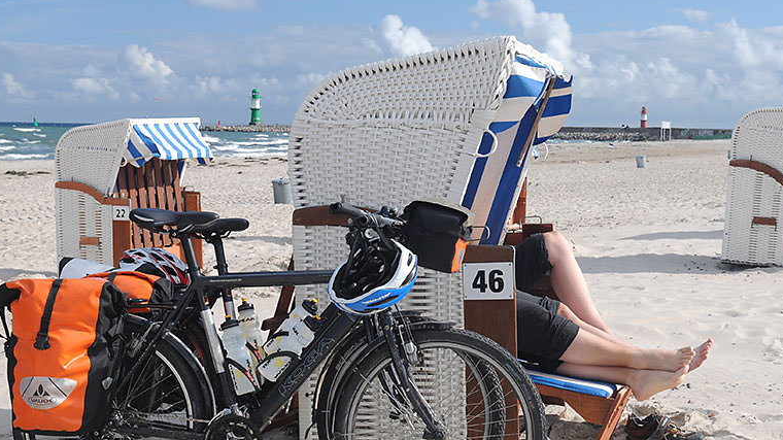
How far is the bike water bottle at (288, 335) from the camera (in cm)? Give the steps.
Edge pixels: (318, 308), (259, 376)
Real size ≈ 33.4 cm
Size in pixels = √((318 − 259)² + (376 − 308)²) = 90 px
Focal length ≈ 850 px
Distance = focal length × real size ÷ size in pixels = 850 × 33.4 ÷ 90 = 315.4 cm
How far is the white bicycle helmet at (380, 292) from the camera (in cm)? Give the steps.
Edge pixels: (330, 277), (417, 277)
Real size ≈ 29.3 cm
Size in pixels = 417 − 330 = 87 px
Distance = focal length × real size ÷ size in pixels = 850 × 29.3 ÷ 87 = 286.3 cm
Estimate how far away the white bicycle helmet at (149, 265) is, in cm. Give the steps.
Edge pixels: (119, 259), (189, 280)
Real size ≈ 28.4 cm
Size in pixels = √((189 − 119)² + (280 − 259)²) = 73 px
Distance = focal length × real size ÷ size in pixels = 850 × 28.4 ÷ 73 = 330.7 cm
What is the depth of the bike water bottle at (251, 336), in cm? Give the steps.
Edge pixels: (244, 298), (257, 367)
Real size ≈ 26.1 cm
Size in pixels = √((257 − 244)² + (367 − 298)²) = 70 px
Distance = focal length × real size ÷ size in pixels = 850 × 26.1 ÷ 70 = 316.9 cm
